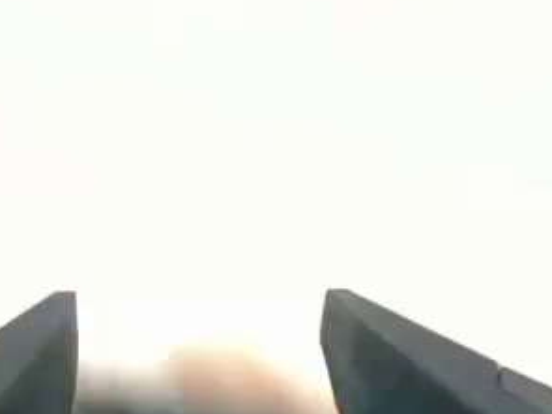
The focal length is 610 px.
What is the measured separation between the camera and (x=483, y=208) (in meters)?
0.191

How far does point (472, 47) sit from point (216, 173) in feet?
0.273

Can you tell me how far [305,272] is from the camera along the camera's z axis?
0.610ft

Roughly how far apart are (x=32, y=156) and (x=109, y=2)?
0.178 feet

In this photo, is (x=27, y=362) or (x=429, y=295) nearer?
(x=27, y=362)

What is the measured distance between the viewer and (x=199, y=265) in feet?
0.603

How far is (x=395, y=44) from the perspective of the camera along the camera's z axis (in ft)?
0.629

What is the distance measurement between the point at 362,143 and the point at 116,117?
0.244 ft

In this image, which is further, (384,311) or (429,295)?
(429,295)

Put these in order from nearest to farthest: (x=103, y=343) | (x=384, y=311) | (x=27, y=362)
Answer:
(x=27, y=362) → (x=384, y=311) → (x=103, y=343)

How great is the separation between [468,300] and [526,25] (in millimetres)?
82

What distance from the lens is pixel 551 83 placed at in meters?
0.194

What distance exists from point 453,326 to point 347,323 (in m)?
0.099

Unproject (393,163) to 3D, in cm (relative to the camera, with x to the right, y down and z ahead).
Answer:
(3.3, -1.3, 19.0)

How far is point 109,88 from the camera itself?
0.185 m

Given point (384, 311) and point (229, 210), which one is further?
point (229, 210)

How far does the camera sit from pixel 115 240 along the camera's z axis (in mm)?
182

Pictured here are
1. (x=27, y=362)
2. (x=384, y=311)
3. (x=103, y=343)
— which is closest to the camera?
(x=27, y=362)

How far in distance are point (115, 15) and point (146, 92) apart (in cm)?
2.7

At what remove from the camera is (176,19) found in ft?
0.615

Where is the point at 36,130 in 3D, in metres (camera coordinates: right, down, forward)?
(-0.075, -0.024, 0.182)

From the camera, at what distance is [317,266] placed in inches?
7.34

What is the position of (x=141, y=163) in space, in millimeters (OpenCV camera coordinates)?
(-42, -13, 184)
